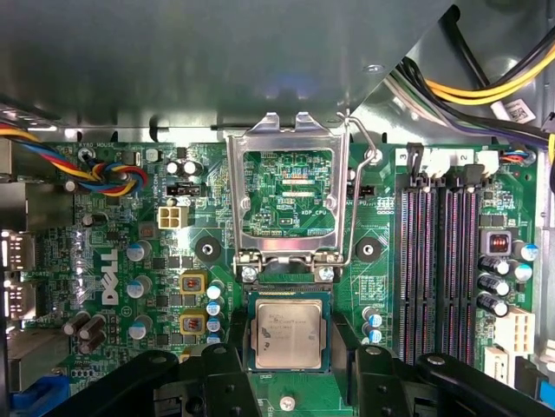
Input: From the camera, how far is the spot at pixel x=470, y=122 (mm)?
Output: around 153 mm
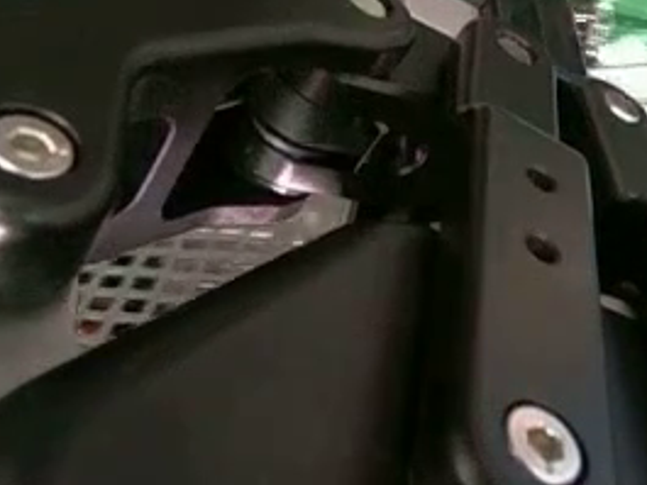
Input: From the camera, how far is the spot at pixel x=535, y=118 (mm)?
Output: around 114 mm
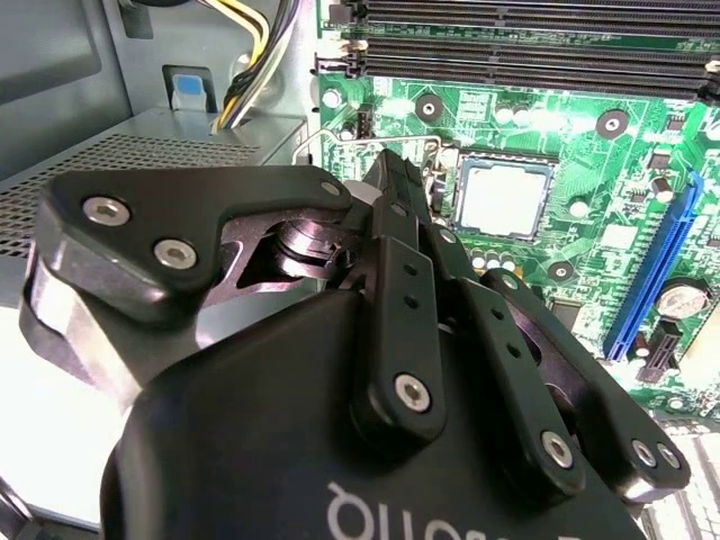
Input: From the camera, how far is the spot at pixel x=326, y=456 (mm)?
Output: around 62 mm
